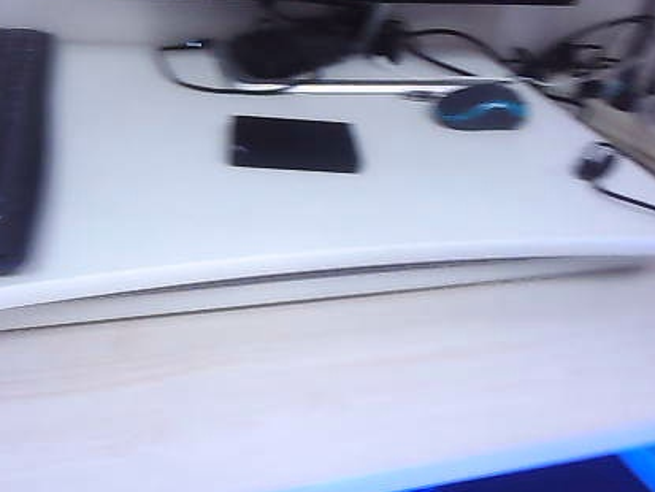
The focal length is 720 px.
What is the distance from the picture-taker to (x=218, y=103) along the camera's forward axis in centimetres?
71.6

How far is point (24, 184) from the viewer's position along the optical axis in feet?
1.707

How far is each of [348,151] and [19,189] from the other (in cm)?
28.5

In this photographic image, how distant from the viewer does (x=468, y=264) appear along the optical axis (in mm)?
590

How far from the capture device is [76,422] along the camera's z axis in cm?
43.9

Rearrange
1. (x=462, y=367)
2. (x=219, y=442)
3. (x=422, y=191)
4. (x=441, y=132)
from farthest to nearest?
(x=441, y=132)
(x=422, y=191)
(x=462, y=367)
(x=219, y=442)

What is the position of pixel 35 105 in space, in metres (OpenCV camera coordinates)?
(-0.253, -0.122, 0.622)

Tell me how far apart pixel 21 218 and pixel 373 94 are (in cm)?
42.1

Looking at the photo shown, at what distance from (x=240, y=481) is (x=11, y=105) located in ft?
1.267

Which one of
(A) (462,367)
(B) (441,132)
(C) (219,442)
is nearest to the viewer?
(C) (219,442)

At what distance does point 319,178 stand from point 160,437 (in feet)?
0.874

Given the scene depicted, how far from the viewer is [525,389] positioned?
516 millimetres

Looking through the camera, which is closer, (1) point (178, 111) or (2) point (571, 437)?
(2) point (571, 437)

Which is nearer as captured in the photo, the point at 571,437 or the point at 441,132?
the point at 571,437

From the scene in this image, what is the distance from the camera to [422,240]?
21.92 inches

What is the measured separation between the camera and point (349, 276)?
1.825 ft

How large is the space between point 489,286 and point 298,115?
0.839 ft

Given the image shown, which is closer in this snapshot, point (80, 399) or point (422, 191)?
point (80, 399)

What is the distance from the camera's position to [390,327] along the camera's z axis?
55.4 cm

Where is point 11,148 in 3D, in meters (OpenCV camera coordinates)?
(-0.242, -0.075, 0.550)

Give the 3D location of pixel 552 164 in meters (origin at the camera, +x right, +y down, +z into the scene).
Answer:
(0.214, -0.078, 0.697)

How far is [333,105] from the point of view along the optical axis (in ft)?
2.458

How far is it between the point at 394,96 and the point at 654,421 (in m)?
0.430
